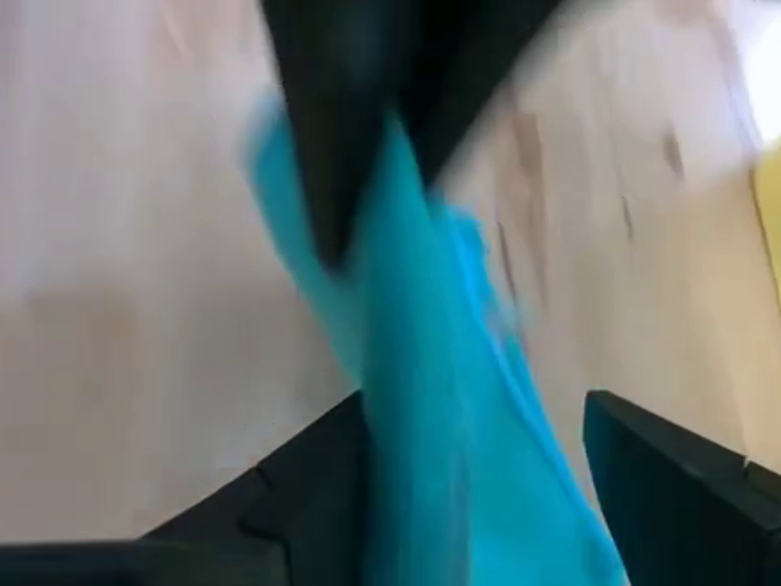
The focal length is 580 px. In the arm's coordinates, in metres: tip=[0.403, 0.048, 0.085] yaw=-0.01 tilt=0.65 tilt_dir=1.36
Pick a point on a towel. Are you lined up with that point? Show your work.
Towel: pixel (429, 337)
Going straight down, the gripper lands at: (431, 446)
Offset right in the picture ≈ -0.017 m
Offset up in the picture ≈ 0.009 m
Picture right, in the arm's axes = (cos(yaw), sin(yaw)) = (cos(-0.01), sin(-0.01)) = (1.000, -0.010)
Picture up, in the arm's axes = (-sin(yaw), cos(yaw)) = (0.010, 1.000)
Move = offset right · picture right + offset up · picture up = -0.017 · (1.000, -0.010) + 0.009 · (0.010, 1.000) = (-0.017, 0.009) m
Target = tip + move = (0.403, 0.048) + (-0.017, 0.009) = (0.386, 0.057) m
Length of the move = √((-0.017)² + 0.009²) = 0.019 m
Lined up (within 0.02 m)? 0.019 < 0.02, so yes
